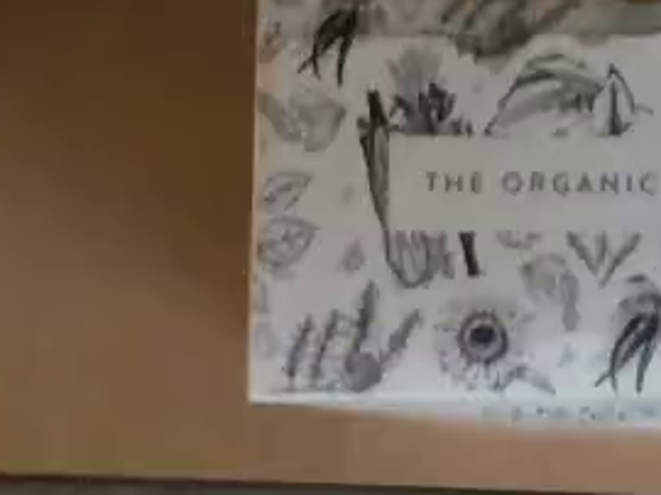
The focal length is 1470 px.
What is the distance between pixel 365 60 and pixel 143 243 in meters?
0.199

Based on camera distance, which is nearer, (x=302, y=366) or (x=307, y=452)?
(x=302, y=366)

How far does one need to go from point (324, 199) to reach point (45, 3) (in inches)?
8.93

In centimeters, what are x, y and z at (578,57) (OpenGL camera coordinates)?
(3.7, 2.9, -21.9)

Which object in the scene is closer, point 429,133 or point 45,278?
point 429,133

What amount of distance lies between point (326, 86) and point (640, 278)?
0.183 feet

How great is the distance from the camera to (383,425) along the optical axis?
15.79 inches

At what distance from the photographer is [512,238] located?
0.718 ft

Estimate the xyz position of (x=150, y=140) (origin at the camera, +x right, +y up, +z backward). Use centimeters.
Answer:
(-5.0, 3.0, -41.8)

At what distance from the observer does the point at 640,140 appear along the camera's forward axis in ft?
0.709

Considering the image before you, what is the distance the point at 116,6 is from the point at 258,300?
0.722 ft

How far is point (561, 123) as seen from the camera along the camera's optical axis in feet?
0.717

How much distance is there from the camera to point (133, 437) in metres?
0.408

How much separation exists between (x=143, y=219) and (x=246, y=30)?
6.1 centimetres

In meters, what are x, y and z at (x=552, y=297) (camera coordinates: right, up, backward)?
(0.033, -0.008, -0.218)

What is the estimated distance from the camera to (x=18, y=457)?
0.412 m

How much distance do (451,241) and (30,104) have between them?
230mm

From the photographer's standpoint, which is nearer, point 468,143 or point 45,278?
point 468,143

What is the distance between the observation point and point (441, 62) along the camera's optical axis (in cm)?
22.3

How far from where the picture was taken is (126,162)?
0.418 m

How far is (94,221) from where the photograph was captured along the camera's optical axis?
16.38 inches
